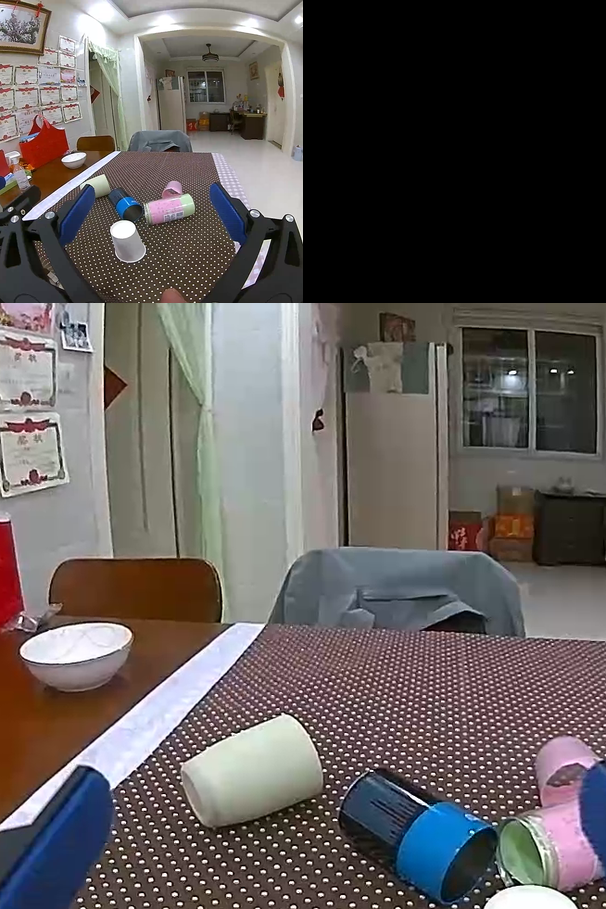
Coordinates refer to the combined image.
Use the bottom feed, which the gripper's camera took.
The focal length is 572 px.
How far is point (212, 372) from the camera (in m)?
2.380
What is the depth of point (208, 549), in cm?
254.3
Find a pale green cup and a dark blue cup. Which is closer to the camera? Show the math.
Pale green cup: pixel (253, 771), depth ≈ 44.4 cm
Dark blue cup: pixel (420, 836), depth ≈ 36.2 cm
Depths: 36.2 < 44.4
Closer to the camera: dark blue cup
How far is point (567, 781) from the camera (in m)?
0.432
